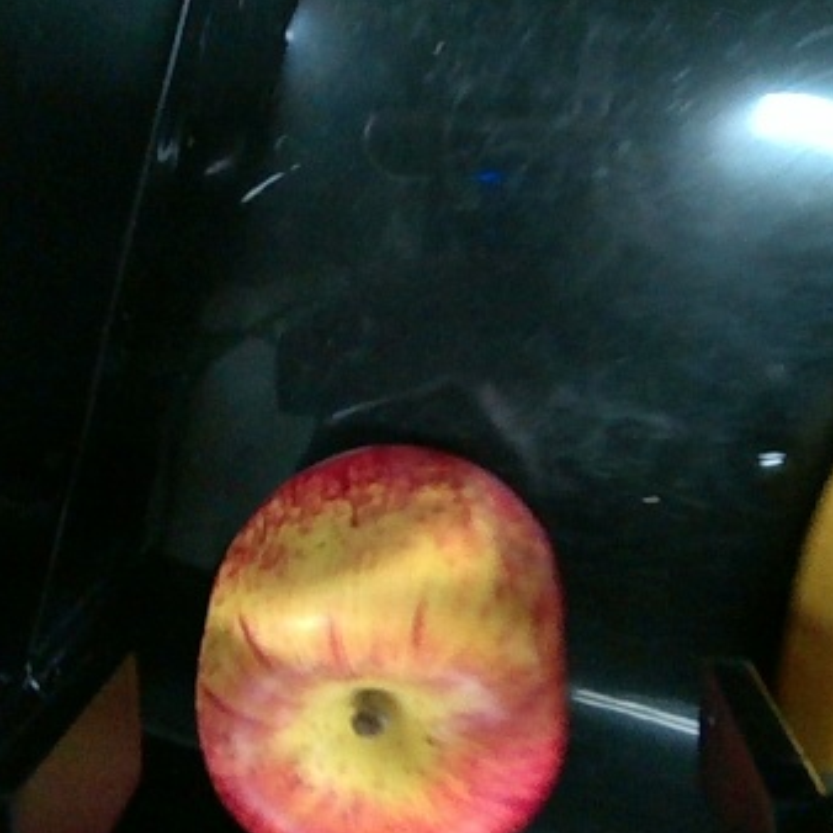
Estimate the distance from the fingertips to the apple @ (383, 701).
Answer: 0.013 meters.
